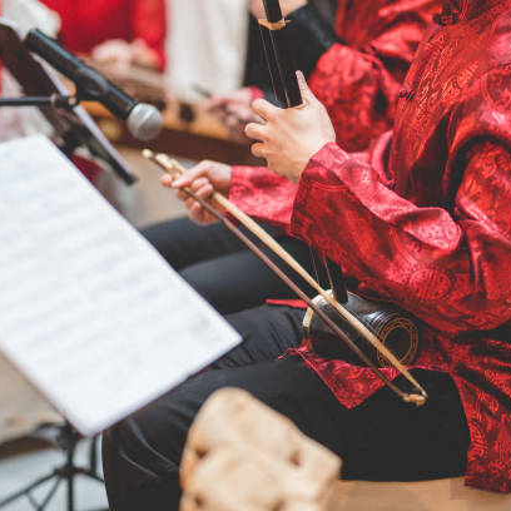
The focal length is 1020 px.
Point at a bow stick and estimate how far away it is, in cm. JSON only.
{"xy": [304, 274], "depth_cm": 146.5}
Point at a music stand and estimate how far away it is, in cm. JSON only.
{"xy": [45, 85], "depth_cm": 185.8}
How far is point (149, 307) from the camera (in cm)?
134.1
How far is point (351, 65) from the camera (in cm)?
209.1
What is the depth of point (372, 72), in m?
2.075
